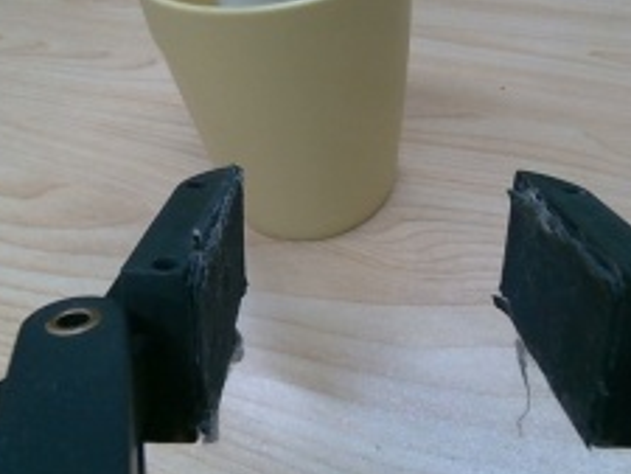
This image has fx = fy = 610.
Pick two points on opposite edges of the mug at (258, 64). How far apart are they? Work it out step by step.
Real size ≈ 7.5 cm
Endpoints: (166, 64), (408, 64)
Size in the image = 408 - 166 = 242 px
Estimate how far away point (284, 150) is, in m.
0.193
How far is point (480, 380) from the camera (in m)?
0.186
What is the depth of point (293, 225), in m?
0.224
